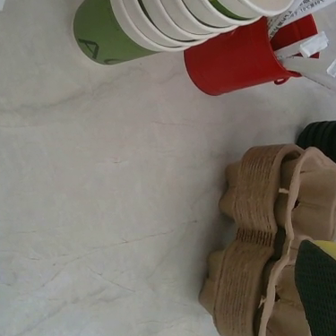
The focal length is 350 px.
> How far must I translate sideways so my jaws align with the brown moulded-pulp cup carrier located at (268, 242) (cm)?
12 cm right.
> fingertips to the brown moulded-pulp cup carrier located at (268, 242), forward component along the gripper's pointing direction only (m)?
0.19 m.
